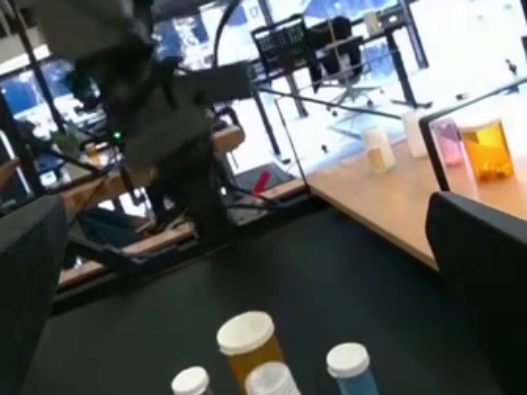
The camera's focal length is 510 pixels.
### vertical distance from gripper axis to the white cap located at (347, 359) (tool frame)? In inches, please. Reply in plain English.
I'd say 7.3 inches down.

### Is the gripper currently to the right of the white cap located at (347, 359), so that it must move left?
No.

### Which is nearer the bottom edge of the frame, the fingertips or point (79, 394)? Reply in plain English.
Point (79, 394) is nearer the bottom of the frame than the fingertips.

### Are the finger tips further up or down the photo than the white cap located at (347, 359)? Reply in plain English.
The finger tips are further up in the photo.

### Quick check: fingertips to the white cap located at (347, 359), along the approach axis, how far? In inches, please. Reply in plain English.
Around 6.1 inches forward.

